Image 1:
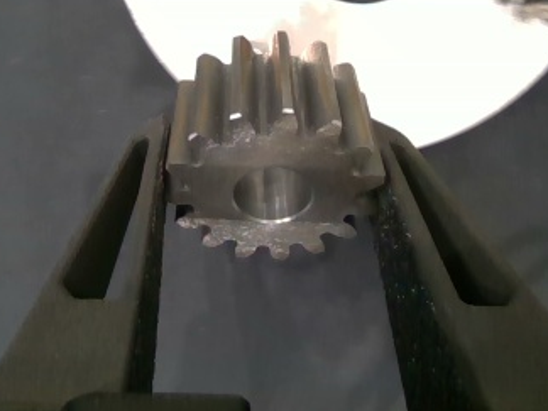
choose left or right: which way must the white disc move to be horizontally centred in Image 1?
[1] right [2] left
2

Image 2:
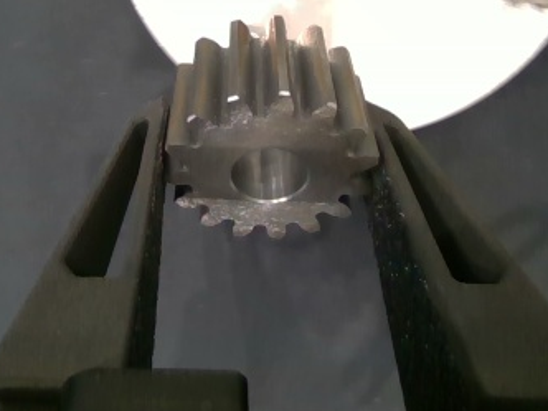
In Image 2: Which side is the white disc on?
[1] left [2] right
2

